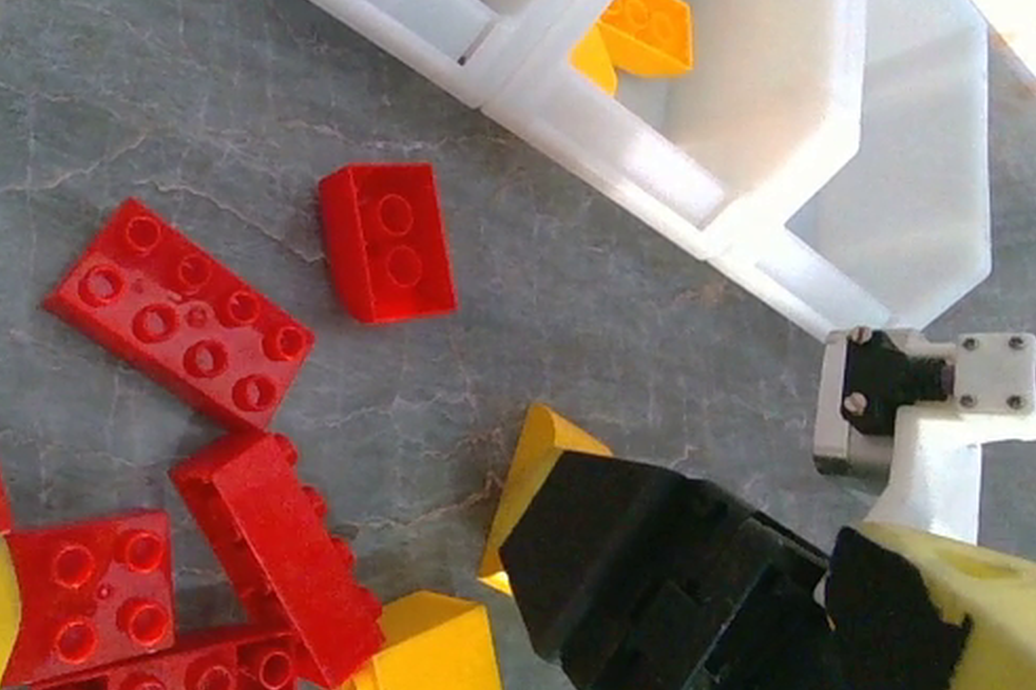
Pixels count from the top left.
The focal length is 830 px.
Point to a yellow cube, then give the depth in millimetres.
[420, 682], 217 mm
